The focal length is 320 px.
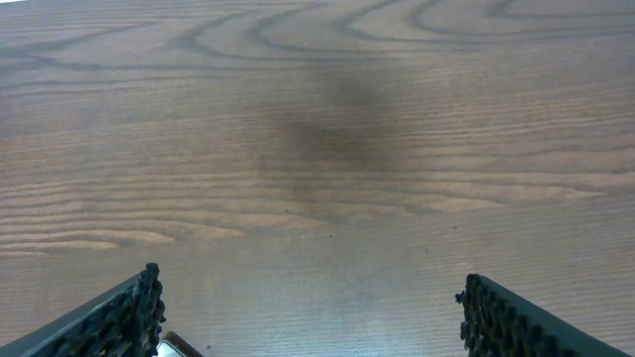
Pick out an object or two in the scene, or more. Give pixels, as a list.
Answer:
- phone (176, 347)

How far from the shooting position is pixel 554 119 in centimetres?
35.8

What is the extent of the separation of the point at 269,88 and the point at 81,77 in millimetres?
237

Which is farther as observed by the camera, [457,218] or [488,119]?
[488,119]

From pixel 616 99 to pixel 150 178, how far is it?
0.532 metres

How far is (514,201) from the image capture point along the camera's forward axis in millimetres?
333

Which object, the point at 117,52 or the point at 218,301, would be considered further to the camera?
the point at 117,52

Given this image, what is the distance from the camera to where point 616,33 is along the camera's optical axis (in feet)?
1.276

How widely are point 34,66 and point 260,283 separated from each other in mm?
400

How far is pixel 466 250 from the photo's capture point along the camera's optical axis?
32.0 cm

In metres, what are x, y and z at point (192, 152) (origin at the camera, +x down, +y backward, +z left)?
(-0.030, -0.361, 0.143)

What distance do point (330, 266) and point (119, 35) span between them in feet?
1.301

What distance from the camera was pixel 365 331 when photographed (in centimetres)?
30.1

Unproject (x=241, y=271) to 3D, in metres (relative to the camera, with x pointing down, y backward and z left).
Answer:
(0.092, -0.321, 0.078)

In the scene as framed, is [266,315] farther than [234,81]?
No

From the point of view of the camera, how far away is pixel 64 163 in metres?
0.363

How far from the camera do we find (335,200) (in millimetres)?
339

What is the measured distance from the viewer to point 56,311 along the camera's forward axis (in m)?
0.315
